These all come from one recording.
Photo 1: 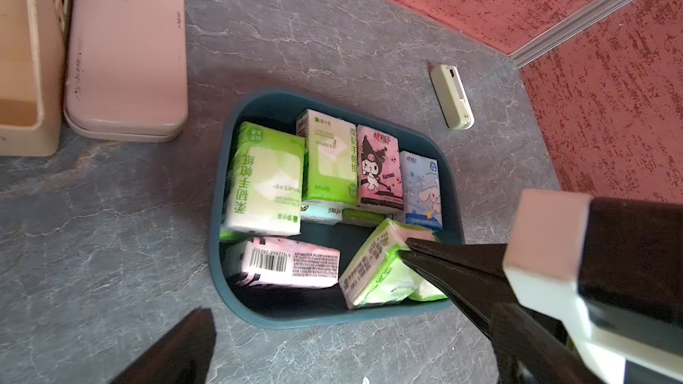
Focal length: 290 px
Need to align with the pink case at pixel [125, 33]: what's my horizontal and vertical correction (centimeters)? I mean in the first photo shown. left 16.9, up 6.6
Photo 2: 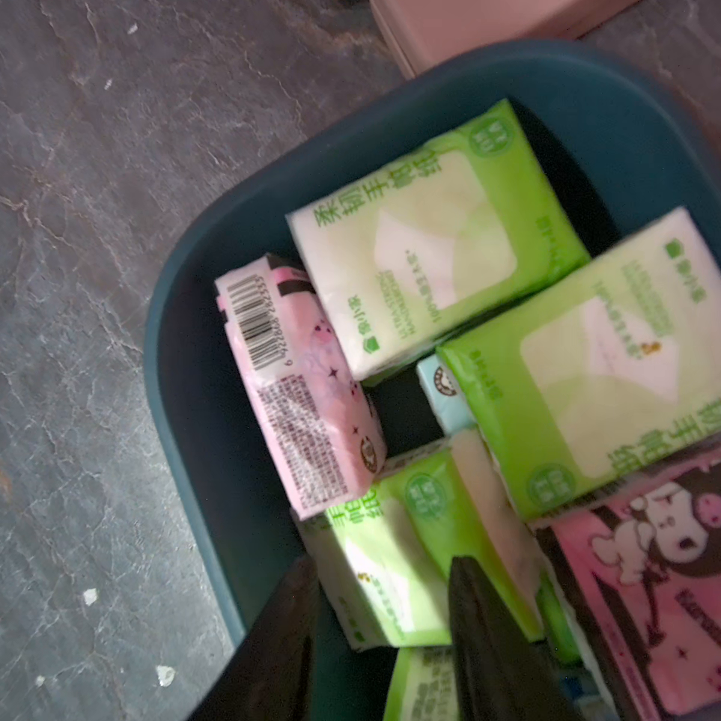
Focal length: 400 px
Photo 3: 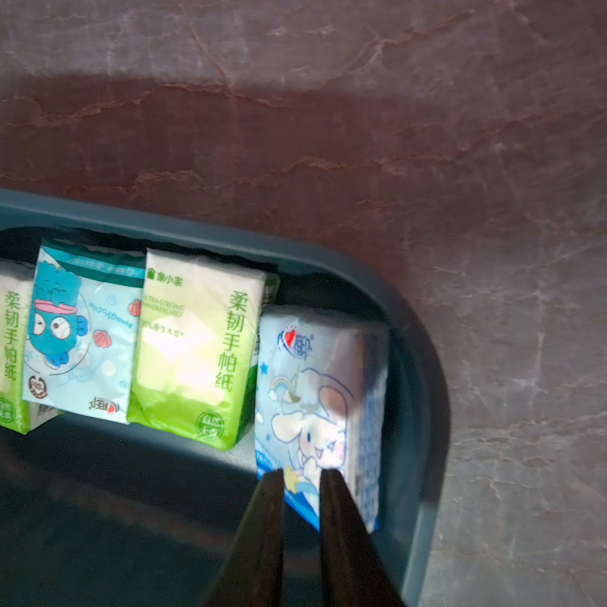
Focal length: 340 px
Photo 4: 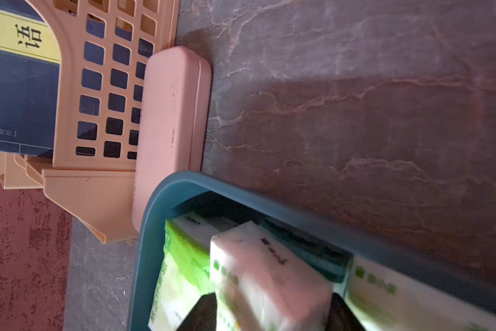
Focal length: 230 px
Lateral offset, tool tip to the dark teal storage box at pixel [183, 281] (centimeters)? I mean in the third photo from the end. left 5.9
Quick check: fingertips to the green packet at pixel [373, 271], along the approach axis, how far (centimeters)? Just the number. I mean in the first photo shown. 8.8
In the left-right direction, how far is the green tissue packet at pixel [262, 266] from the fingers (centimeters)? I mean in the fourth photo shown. left 0.2
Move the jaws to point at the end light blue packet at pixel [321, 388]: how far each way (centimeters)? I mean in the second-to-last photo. right 0.8, up 0.5
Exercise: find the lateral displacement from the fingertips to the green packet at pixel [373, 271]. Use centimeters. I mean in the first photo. right 1.4
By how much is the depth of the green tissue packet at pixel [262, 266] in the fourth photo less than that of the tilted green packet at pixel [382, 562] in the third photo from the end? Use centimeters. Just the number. 3.2
